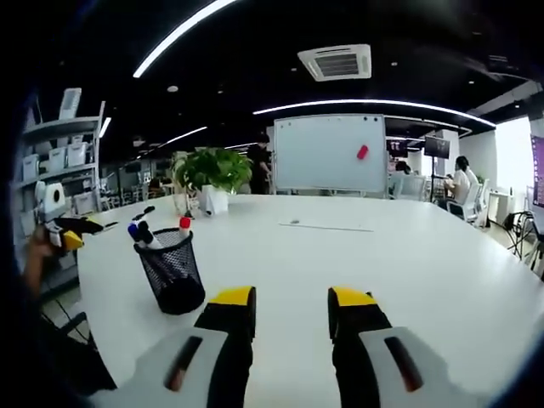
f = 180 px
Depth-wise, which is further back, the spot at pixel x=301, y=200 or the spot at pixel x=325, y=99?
spot at pixel x=325, y=99

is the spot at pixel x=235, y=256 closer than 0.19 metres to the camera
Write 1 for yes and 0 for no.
0

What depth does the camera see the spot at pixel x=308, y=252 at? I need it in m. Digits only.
0.379

